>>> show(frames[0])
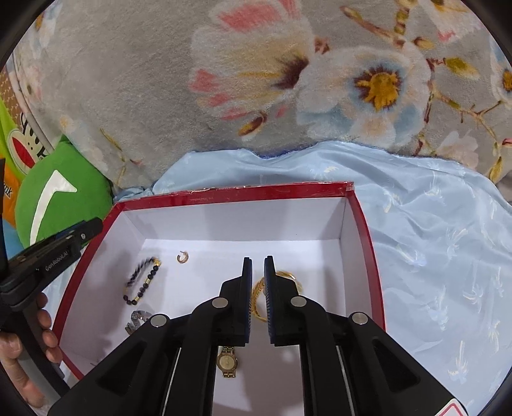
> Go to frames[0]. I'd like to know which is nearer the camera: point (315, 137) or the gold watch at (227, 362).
The gold watch at (227, 362).
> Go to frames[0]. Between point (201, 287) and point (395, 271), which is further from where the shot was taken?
Point (201, 287).
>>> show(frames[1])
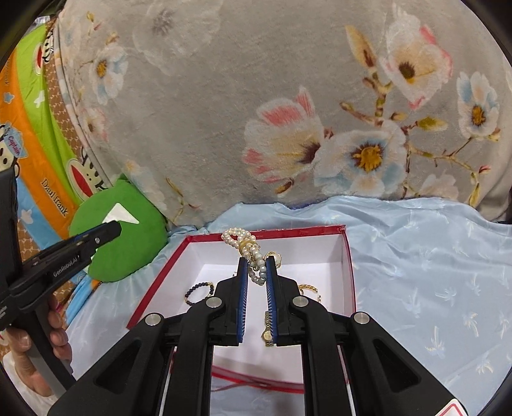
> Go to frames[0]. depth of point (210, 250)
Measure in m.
0.266 metres.
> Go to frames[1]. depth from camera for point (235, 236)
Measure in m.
0.153 metres.
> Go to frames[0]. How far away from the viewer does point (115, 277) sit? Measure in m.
0.238 metres.
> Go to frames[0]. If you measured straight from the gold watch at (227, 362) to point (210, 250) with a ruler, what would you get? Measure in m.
0.152 metres.
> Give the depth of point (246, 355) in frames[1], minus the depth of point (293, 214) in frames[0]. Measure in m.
0.036 metres.
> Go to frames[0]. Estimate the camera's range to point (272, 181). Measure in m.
0.258 metres.
